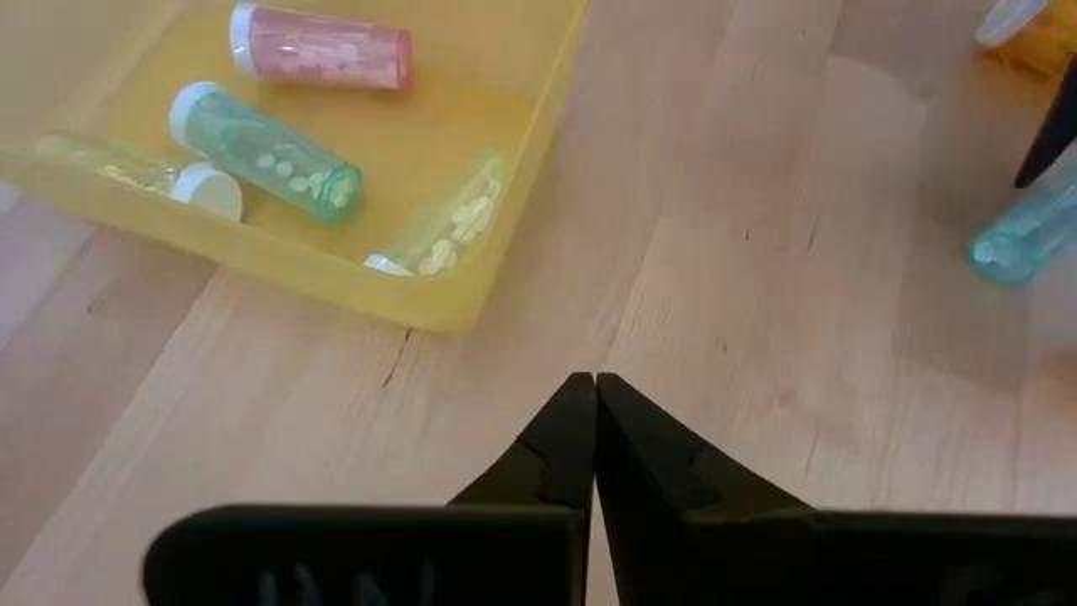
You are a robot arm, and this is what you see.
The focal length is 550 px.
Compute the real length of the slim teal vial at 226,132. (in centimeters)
7.0 centimetres
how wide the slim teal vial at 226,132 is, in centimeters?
2.3 centimetres
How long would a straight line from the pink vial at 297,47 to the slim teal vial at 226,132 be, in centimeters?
4.4 centimetres
